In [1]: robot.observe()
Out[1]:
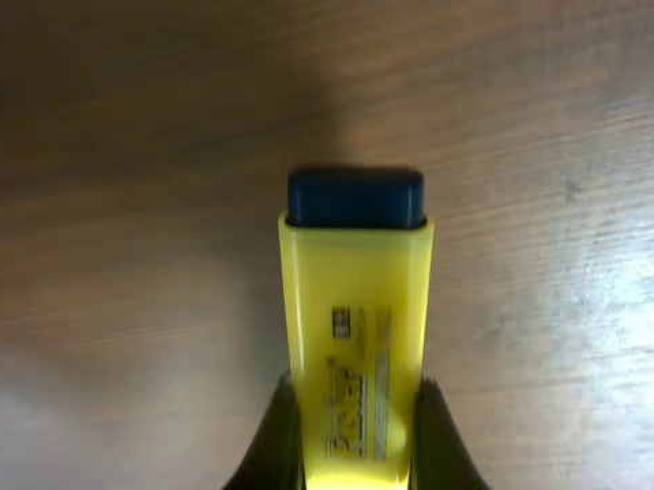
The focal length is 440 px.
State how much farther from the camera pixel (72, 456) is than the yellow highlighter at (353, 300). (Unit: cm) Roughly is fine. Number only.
11
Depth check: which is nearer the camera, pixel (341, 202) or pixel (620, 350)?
pixel (341, 202)
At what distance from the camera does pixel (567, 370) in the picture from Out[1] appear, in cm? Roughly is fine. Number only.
12
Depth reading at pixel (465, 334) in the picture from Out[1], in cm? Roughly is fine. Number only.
13
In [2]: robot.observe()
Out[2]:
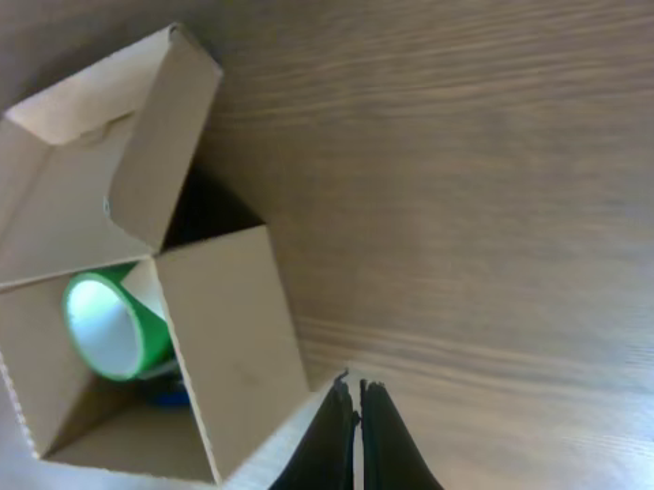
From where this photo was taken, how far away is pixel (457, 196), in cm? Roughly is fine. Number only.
25
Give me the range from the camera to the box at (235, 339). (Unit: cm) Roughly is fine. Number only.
28
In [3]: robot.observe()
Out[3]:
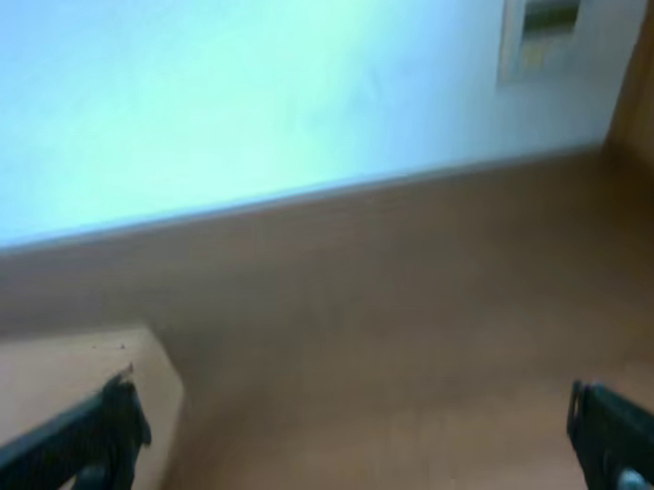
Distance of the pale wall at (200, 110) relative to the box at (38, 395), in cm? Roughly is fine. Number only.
41
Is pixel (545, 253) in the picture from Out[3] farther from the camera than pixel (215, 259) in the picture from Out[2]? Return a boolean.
True
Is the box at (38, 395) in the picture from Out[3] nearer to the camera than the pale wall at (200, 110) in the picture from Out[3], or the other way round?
box
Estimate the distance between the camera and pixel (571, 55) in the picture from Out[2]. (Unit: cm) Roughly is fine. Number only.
21
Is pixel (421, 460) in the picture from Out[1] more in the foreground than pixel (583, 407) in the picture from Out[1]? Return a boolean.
True
